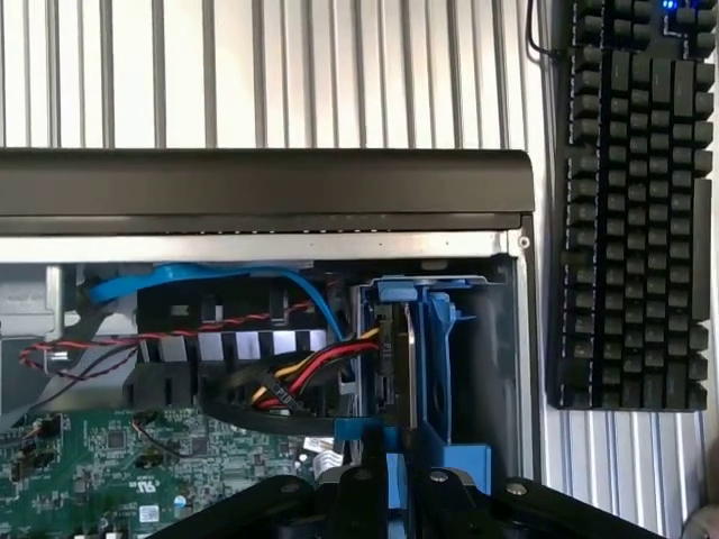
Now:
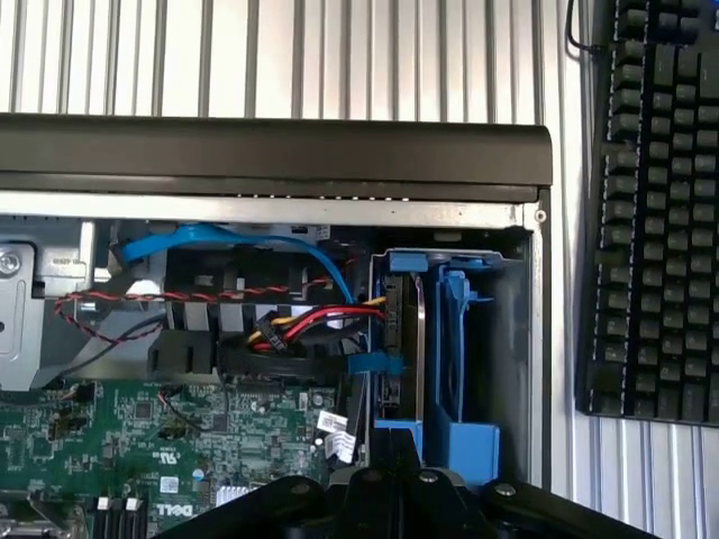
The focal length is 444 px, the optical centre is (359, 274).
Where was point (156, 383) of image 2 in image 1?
[128, 411]
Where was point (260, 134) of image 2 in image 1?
[237, 167]
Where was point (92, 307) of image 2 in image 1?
[64, 356]
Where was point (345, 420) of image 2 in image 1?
[331, 439]
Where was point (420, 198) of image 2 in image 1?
[407, 229]
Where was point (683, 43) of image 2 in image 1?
[636, 48]
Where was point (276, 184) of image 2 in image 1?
[259, 220]
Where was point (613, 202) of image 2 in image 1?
[578, 206]
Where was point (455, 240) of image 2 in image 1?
[442, 268]
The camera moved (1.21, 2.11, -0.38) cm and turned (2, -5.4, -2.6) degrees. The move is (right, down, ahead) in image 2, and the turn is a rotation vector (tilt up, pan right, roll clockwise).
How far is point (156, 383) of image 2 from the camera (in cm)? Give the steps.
Match in image 1: (128, 411)
Lens distortion: small
Without the rotation = (128, 411) rotated by (-2, 5.4, 2.6) degrees = (171, 412)
Parallax in y = 412 − 383 = 29 px
Pixels from centre = 412 − 274 = 138 px
Depth = (focal length × move down − pixels from centre × move ahead) / parallax = (444 × 2.11 − 138 × (-0.38)) / 29 = (936.84 − (-52.44)) / 29 = 989.28 / 29 = 34.1 cm
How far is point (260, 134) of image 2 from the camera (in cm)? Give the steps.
Match in image 1: (237, 167)
Lens distortion: small
Without the rotation = (237, 167) rotated by (-2, 5.4, 2.6) degrees = (286, 181)
Parallax in y = 181 − 134 = 47 px
Pixels from centre = 181 − 274 = -93 px
Depth = (focal length × move down − pixels from centre × move ahead) / parallax = (444 × 2.11 − (-93) × (-0.38)) / 47 = (936.84 − 35.34) / 47 = 901.5 / 47 = 19.2 cm
